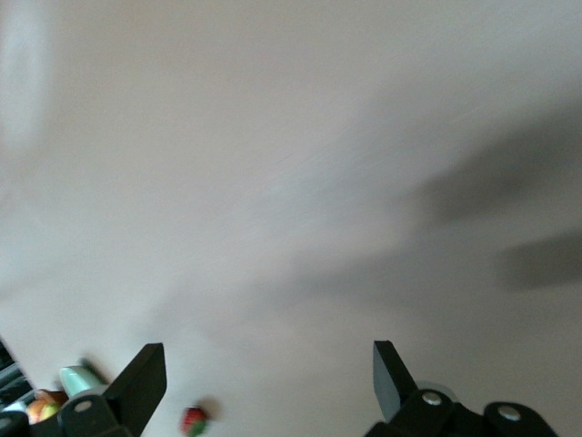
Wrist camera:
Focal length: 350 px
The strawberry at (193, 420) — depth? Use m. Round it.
0.41 m

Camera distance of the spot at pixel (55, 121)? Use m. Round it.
0.36 m

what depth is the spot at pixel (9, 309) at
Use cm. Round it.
88 cm

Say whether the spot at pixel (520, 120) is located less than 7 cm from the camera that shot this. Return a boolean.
false

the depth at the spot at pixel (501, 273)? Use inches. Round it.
6 in

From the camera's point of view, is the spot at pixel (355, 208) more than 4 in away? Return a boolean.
true

